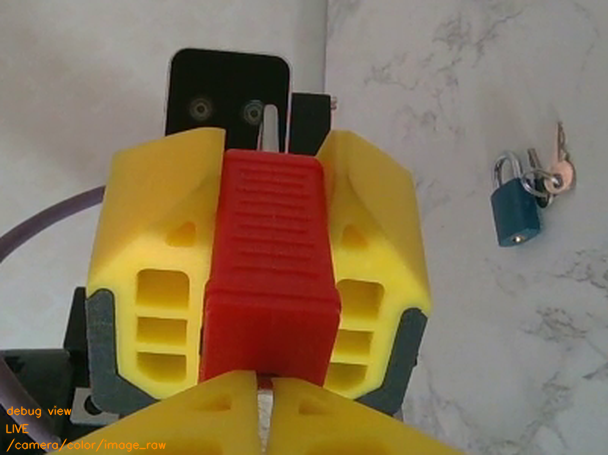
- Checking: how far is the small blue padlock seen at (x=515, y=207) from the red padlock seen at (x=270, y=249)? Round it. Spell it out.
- twenty centimetres
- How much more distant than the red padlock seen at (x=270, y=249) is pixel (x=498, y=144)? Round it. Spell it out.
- twenty centimetres
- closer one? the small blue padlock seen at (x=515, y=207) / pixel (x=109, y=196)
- pixel (x=109, y=196)
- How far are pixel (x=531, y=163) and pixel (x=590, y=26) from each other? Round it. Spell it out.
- six centimetres
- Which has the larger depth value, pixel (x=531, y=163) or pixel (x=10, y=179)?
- pixel (x=10, y=179)
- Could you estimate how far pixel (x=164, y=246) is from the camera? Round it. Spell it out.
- eleven centimetres
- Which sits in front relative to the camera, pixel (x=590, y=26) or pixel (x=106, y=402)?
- pixel (x=106, y=402)
